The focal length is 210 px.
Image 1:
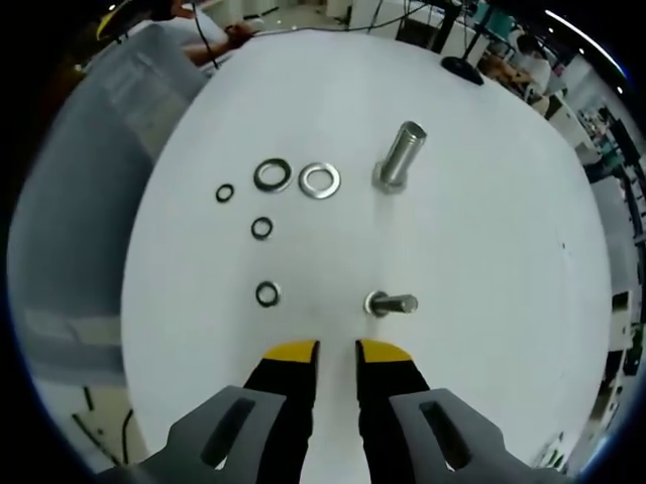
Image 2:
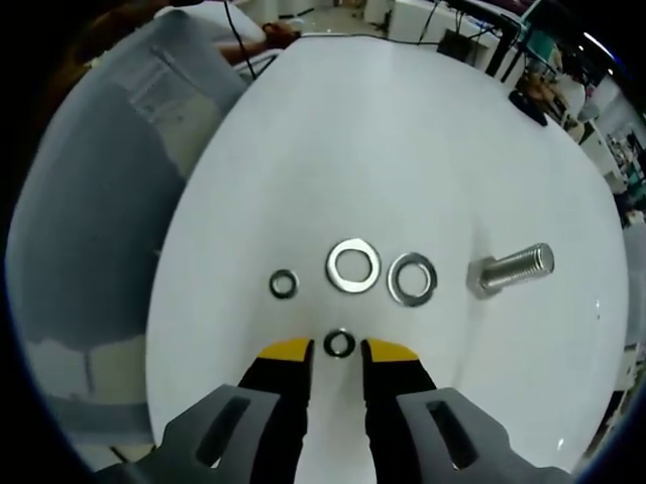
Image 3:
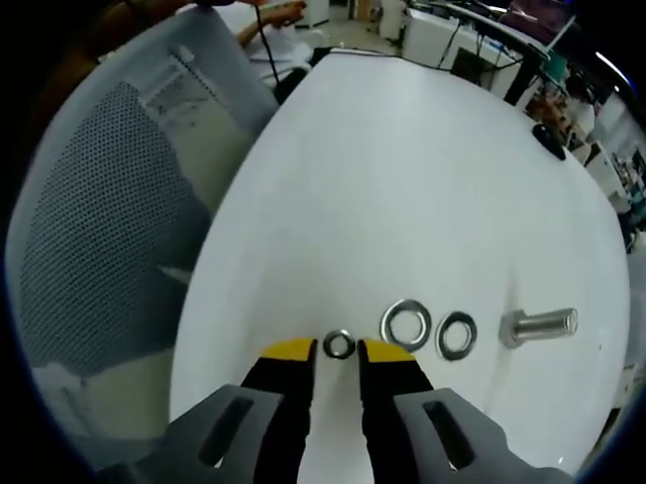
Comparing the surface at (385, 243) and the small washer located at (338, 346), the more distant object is the surface at (385, 243).
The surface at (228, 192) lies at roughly 16cm from the camera.
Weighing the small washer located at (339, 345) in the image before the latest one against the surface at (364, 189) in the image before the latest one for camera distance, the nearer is the small washer located at (339, 345) in the image before the latest one.
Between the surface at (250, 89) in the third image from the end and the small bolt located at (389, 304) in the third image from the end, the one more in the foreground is the small bolt located at (389, 304) in the third image from the end.
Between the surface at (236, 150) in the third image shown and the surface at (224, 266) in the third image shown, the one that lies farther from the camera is the surface at (236, 150) in the third image shown.
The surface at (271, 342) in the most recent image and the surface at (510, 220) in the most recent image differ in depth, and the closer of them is the surface at (271, 342) in the most recent image.
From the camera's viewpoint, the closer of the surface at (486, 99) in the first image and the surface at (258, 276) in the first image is the surface at (258, 276) in the first image.
